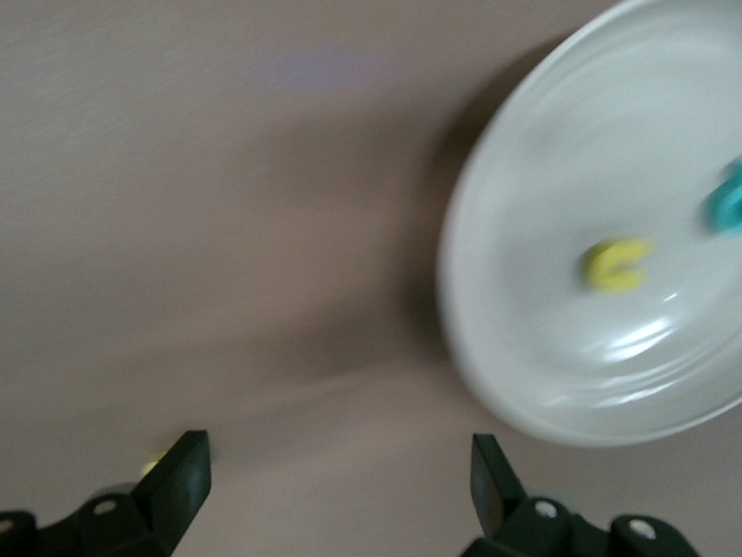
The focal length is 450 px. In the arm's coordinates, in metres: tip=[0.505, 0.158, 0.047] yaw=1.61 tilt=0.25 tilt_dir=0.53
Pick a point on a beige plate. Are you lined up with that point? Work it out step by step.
Beige plate: pixel (545, 348)
Where the gripper would land: (336, 369)
Offset right in the picture ≈ 0.101 m
Offset up in the picture ≈ 0.007 m
Picture right, in the arm's axes = (cos(yaw), sin(yaw)) = (cos(1.61), sin(1.61)) = (-0.039, 0.999)
Picture up, in the arm's axes = (-sin(yaw), cos(yaw)) = (-0.999, -0.039)
Move = offset right × picture right + offset up × picture up = 0.101 × (-0.039, 0.999) + 0.007 × (-0.999, -0.039) = (-0.011, 0.101) m
Goal = tip + move = (0.505, 0.158) + (-0.011, 0.101) = (0.494, 0.259) m
Distance to move = √((-0.011)² + 0.101²) = 0.102 m
Lined up (within 0.02 m)? 0.102 ≥ 0.02, so no
